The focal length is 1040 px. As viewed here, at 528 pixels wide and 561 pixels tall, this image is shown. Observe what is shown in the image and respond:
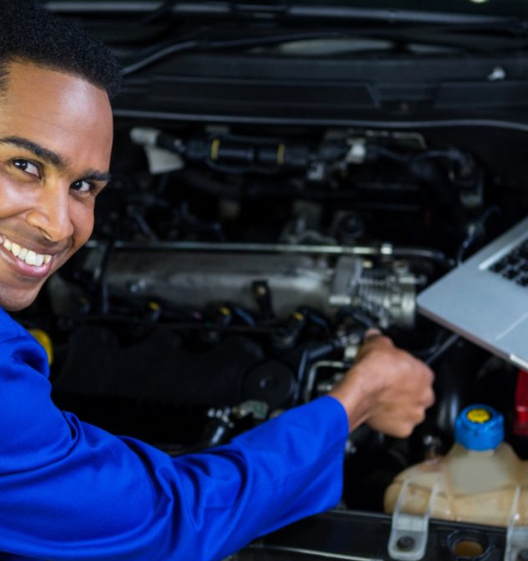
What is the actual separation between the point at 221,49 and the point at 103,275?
18.5 inches

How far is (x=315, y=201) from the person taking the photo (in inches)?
86.0

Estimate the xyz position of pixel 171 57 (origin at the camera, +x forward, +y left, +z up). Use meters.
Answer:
(1.93, 0.17, 0.41)

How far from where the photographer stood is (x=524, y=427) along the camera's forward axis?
1.68 meters

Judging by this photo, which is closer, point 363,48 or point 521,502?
point 521,502

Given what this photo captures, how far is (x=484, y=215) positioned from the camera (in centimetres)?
197

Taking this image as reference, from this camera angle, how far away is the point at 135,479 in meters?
1.32

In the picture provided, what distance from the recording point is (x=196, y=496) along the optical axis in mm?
1369

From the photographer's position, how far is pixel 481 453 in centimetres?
163

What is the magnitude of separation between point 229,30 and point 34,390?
0.92 meters

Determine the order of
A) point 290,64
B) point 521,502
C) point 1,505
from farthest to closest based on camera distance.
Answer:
1. point 290,64
2. point 521,502
3. point 1,505

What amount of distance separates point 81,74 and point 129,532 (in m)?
0.58

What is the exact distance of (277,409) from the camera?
1.69m

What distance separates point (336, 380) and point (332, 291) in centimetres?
18

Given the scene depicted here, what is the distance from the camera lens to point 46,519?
127cm

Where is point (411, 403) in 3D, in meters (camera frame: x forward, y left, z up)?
(1.68, -0.24, -0.20)

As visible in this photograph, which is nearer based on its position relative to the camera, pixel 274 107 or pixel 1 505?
pixel 1 505

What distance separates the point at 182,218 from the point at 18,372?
35.8 inches

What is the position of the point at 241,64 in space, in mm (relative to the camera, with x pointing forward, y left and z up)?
(1903, 41, 393)

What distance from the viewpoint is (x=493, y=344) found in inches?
66.0

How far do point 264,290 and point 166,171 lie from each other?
0.42m

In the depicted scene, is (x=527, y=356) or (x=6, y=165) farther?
(x=527, y=356)

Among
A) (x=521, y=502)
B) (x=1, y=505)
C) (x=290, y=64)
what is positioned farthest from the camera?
(x=290, y=64)
